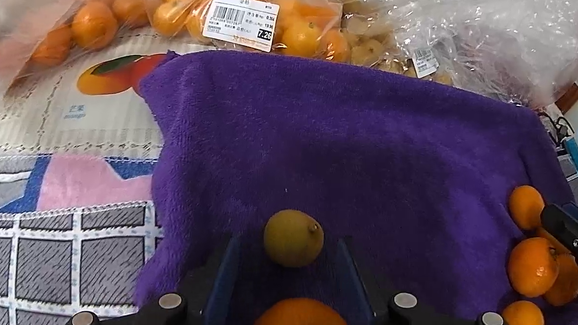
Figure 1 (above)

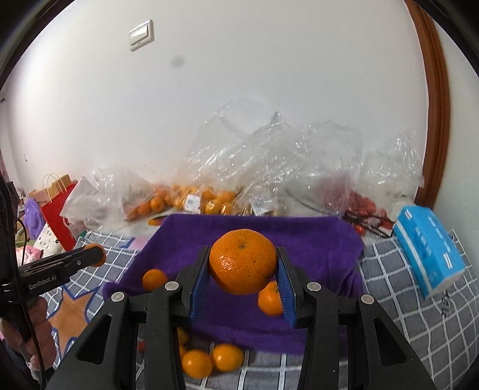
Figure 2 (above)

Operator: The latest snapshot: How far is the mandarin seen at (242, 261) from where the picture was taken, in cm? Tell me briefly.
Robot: Somewhere near 9.5 cm.
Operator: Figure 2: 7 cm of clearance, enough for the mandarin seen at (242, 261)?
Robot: Yes.
